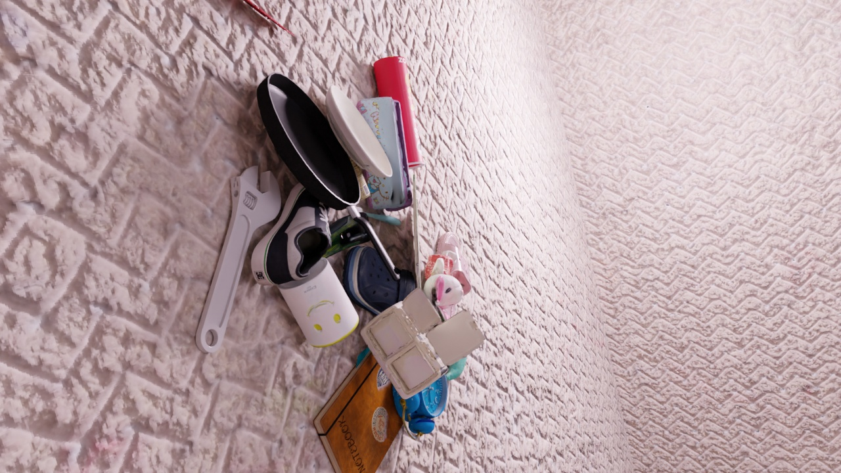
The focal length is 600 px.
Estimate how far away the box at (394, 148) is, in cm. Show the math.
Opposite edges: (377, 97), (391, 211)
True size parallel to the image plane ≈ 21.9 cm
Apparent size = √((391 − 377)² + (211 − 97)²) = 115 px
Distance = focal length × true size / apparent size = 600 × 21.9 / 115 = 114.3 cm
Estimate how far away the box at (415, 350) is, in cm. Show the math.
Opposite edges: (382, 369), (468, 311)
True size parallel to the image plane ≈ 16.6 cm
Apparent size = √((468 − 382)² + (369 − 311)²) = 104 px
Distance = focal length × true size / apparent size = 600 × 16.6 / 104 = 95.8 cm
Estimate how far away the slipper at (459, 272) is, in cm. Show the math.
Opposite edges: (450, 231), (455, 313)
True size parallel to the image plane ≈ 18.4 cm
Apparent size = √((455 − 450)² + (313 − 231)²) = 82 px
Distance = focal length × true size / apparent size = 600 × 18.4 / 82 = 134.6 cm
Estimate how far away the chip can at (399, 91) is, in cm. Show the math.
Opposite edges: (389, 56), (409, 167)
True size parallel to the image plane ≈ 22.9 cm
Apparent size = √((409 − 389)² + (167 − 56)²) = 113 px
Distance = focal length × true size / apparent size = 600 × 22.9 / 113 = 121.6 cm
